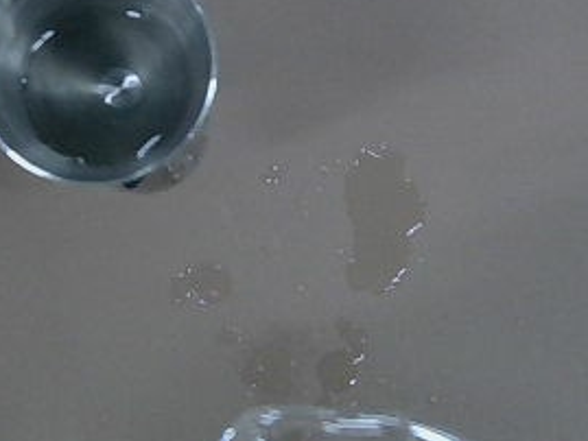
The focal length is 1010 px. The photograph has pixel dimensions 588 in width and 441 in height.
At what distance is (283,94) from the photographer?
1.436 ft

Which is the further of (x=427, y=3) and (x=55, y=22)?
(x=427, y=3)

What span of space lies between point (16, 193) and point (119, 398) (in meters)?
0.097

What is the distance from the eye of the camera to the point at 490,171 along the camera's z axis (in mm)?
431

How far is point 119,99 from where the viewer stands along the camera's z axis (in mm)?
239

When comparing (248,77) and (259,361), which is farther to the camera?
(248,77)

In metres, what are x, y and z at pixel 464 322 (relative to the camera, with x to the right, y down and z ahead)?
(0.069, 0.041, 0.414)

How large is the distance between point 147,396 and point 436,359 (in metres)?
0.116

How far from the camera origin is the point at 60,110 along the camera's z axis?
0.237 meters

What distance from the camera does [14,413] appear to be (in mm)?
399

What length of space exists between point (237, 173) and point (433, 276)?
0.092 m

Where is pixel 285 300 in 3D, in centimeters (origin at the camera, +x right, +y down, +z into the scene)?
(-0.4, 3.2, 41.4)

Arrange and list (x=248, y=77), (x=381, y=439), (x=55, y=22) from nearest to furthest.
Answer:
(x=55, y=22)
(x=381, y=439)
(x=248, y=77)

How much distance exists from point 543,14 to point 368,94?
0.088 m

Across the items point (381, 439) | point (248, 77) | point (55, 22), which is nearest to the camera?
point (55, 22)

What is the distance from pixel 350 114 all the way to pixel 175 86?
8.26 inches

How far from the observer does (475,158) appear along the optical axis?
43.3 cm

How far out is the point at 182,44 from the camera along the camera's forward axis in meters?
0.229

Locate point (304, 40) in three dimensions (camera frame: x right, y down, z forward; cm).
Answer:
(0.5, -8.0, 44.5)

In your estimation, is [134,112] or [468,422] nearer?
[134,112]

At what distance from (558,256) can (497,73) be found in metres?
0.084

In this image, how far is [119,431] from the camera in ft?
1.309

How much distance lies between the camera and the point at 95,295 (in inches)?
16.23
